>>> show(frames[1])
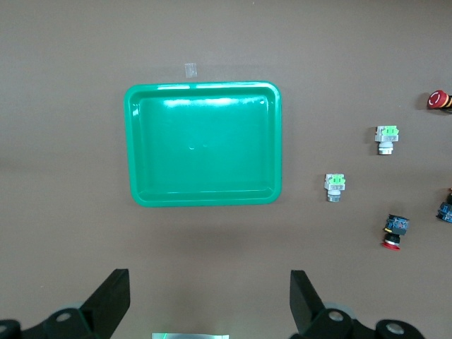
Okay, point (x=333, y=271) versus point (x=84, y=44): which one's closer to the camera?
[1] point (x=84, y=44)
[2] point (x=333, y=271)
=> [1] point (x=84, y=44)
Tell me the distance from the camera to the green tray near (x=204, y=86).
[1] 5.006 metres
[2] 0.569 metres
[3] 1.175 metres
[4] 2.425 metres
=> [2] 0.569 metres
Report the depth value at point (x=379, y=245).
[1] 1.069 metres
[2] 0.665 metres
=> [2] 0.665 metres
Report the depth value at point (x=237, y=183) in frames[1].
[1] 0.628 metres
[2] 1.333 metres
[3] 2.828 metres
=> [1] 0.628 metres
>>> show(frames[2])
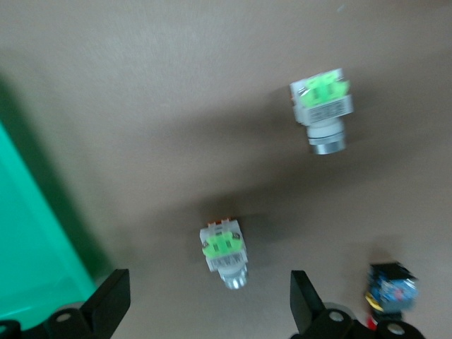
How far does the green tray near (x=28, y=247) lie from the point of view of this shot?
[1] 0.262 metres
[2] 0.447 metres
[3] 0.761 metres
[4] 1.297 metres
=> [1] 0.262 metres
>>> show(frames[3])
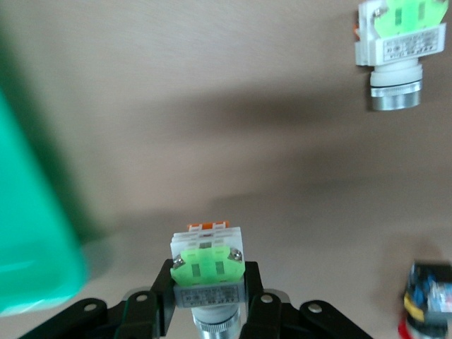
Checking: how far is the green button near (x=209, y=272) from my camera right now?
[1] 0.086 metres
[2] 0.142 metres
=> [2] 0.142 metres
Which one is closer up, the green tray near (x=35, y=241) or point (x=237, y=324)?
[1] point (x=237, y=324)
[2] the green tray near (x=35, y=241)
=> [1] point (x=237, y=324)
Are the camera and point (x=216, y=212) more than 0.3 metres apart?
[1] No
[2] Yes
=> [1] No
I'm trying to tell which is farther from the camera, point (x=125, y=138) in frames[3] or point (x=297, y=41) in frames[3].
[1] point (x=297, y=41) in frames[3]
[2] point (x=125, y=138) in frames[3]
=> [2] point (x=125, y=138) in frames[3]
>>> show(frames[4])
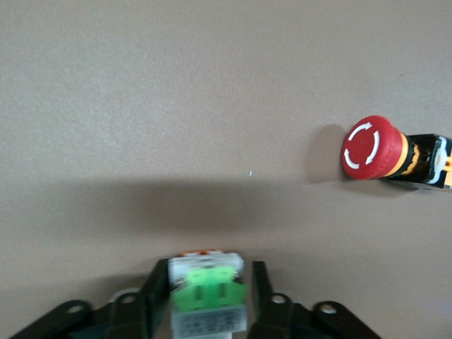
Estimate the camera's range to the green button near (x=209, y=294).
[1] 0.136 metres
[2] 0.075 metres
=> [1] 0.136 metres
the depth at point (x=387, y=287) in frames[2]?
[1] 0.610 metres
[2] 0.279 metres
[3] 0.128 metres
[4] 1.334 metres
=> [2] 0.279 metres
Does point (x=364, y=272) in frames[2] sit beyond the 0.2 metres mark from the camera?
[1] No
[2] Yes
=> [2] Yes
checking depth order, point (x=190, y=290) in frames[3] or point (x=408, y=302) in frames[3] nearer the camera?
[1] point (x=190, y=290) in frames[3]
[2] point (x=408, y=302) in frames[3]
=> [1] point (x=190, y=290) in frames[3]
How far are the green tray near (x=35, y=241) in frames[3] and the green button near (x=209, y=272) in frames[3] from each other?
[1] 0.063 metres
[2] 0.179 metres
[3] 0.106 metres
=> [2] 0.179 metres
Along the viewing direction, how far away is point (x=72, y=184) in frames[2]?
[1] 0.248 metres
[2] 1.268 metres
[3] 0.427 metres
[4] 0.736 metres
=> [1] 0.248 metres
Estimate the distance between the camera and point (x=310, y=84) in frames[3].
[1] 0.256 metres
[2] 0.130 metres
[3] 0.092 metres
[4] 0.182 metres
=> [4] 0.182 metres
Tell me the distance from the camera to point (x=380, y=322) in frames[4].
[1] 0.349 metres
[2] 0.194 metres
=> [2] 0.194 metres
